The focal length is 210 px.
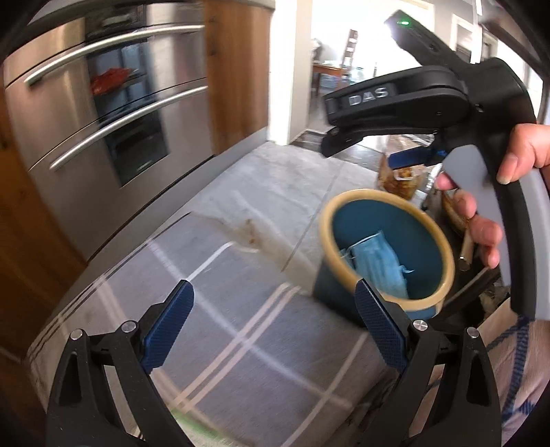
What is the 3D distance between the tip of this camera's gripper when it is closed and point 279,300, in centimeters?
15.0

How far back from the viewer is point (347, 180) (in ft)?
2.819

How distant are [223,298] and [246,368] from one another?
0.323ft

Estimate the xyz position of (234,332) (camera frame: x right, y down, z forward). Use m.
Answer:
(-0.046, 0.133, 0.236)

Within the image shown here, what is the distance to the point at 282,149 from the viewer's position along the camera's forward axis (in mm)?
1031

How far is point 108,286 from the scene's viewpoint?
0.258 meters

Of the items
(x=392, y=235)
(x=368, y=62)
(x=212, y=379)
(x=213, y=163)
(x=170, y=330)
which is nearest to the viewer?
(x=170, y=330)

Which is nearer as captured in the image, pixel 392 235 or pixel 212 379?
pixel 212 379

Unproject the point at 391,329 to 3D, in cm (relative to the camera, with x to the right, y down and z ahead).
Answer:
(4.8, 4.1, 6.7)

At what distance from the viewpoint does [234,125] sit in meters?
0.790

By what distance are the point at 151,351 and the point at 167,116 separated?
62.0cm

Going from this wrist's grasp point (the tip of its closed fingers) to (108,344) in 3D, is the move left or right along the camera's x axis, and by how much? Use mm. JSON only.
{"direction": "left", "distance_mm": 59}

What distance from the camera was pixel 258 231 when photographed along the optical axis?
2.140 feet

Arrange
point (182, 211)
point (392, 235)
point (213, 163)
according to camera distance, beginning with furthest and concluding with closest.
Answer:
point (213, 163) > point (182, 211) > point (392, 235)

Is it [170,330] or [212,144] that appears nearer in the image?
[170,330]

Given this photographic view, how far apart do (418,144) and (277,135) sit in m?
0.717

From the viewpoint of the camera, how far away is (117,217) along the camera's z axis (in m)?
0.480

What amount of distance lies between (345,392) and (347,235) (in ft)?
1.026

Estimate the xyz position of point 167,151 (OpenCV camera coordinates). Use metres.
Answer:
(-0.316, -0.226, 0.557)

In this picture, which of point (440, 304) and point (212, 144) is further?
point (212, 144)

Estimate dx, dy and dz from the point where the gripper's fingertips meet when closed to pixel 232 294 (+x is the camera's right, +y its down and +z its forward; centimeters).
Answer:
(-5.3, 5.8, 14.0)

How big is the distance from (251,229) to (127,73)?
581 millimetres

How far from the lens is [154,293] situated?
26.4 cm

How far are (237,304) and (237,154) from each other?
0.776m

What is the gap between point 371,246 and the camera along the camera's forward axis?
0.422 meters

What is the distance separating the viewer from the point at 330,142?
0.484ft

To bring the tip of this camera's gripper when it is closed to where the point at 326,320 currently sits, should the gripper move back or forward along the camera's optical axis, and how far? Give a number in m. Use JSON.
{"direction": "forward", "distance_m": 0.114}
